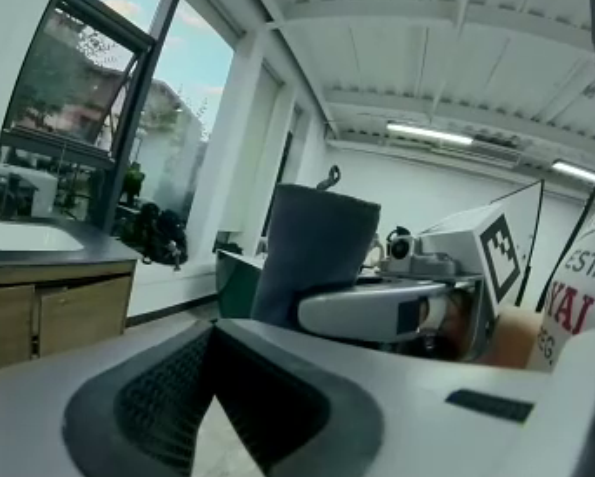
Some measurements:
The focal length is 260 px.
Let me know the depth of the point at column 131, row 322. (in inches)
62.4 in

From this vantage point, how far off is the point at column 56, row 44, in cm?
75.3 cm

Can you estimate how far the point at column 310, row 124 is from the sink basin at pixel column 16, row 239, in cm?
388.1 cm

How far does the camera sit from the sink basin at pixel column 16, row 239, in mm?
563 mm

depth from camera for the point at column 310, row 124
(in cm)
382.0 cm

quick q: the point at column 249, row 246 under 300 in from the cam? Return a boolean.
true

